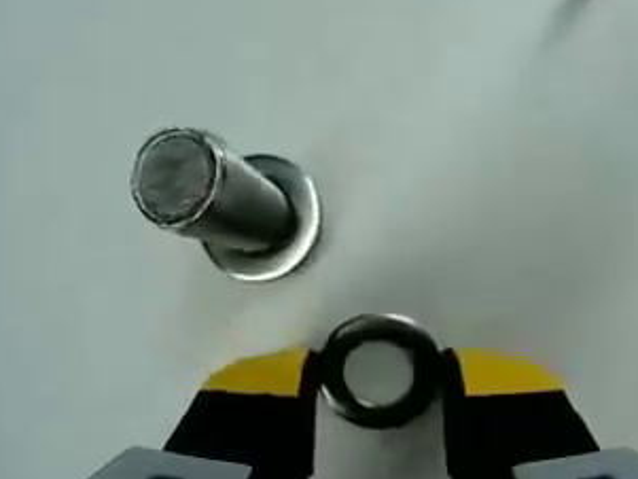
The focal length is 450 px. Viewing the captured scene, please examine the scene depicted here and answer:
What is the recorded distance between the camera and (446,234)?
13.2 cm

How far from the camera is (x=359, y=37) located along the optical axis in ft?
0.46

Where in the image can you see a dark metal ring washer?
[378,367]

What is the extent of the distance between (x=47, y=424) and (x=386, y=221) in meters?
0.16

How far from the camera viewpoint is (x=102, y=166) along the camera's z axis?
0.493 ft

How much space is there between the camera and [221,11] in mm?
149

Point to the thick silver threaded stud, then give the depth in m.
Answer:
[202, 198], 0.074 m

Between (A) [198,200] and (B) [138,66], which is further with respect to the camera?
(B) [138,66]

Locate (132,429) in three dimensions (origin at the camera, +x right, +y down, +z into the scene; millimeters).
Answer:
(-67, 70, 141)

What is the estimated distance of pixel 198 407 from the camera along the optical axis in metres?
0.09

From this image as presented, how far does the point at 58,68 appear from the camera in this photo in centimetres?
15.8

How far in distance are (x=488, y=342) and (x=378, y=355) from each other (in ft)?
0.11

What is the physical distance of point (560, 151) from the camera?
12.8cm

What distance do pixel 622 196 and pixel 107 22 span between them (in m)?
0.21

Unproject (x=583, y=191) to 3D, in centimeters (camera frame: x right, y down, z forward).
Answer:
(8.5, -1.3, 12.6)

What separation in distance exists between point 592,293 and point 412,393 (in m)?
0.07

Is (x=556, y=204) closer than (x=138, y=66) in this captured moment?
Yes

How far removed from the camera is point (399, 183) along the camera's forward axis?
135 mm

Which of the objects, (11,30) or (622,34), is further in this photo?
(11,30)
